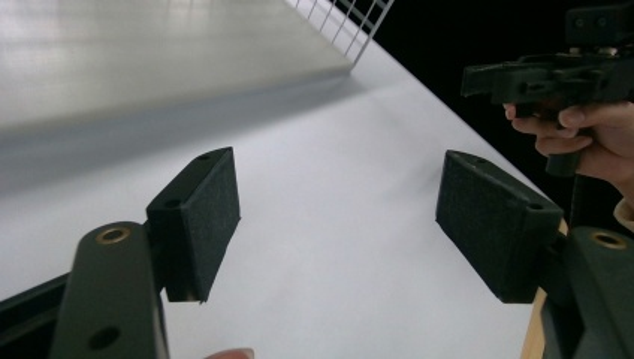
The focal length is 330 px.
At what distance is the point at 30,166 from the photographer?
7.14 inches

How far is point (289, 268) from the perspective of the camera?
0.701ft

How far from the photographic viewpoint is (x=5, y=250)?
153 mm

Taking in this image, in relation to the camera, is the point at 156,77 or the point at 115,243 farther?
the point at 156,77

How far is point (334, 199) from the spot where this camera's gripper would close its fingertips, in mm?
165

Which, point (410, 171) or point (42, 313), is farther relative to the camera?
point (410, 171)

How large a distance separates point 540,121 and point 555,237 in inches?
10.69

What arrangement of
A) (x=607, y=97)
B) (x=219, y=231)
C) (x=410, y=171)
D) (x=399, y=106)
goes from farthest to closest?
1. (x=399, y=106)
2. (x=410, y=171)
3. (x=607, y=97)
4. (x=219, y=231)

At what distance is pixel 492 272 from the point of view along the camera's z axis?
0.081 m

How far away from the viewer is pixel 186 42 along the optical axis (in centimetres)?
29.6

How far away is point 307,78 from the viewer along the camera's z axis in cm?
36.2

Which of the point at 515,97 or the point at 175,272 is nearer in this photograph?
the point at 175,272

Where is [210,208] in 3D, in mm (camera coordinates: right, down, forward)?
(-28, 8, 86)

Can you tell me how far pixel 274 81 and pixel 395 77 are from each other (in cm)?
24.3

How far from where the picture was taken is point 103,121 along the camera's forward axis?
0.712 feet

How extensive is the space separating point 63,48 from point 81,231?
0.145m

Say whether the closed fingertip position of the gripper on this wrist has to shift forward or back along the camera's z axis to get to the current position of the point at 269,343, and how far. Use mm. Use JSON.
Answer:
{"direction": "forward", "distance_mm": 71}

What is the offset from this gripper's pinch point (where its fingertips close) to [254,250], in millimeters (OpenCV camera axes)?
(-45, 51, 103)

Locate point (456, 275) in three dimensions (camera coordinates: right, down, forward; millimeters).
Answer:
(121, 83, 280)

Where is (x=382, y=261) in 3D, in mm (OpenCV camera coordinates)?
(51, 63, 253)

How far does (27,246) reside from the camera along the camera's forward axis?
0.158 metres

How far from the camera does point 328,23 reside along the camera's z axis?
18.68 inches

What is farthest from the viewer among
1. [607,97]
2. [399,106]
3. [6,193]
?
[399,106]

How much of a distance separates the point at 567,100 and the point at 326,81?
237mm

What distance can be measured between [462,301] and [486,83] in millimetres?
186

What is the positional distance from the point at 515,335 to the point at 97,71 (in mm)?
385

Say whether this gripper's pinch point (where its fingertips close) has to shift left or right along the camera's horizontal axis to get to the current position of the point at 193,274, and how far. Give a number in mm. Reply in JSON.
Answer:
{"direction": "left", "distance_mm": 34}
